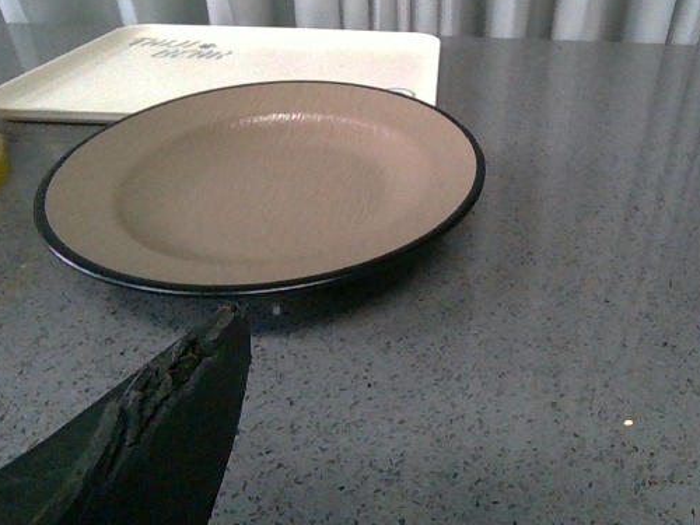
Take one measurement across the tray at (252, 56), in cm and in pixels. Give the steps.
Actual span ≈ 41.9 cm
Edges: (10, 79), (438, 55)
Span in pixels = sqrt((438 - 10)^2 + (79 - 55)^2) = 429 px
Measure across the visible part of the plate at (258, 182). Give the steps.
Actual span ≈ 21.8 cm
Edges: (33, 214), (484, 163)
Span in pixels = sqrt((484 - 33)^2 + (214 - 163)^2) = 454 px
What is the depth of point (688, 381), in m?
0.238
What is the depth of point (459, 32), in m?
0.742
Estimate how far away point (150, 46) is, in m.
0.665
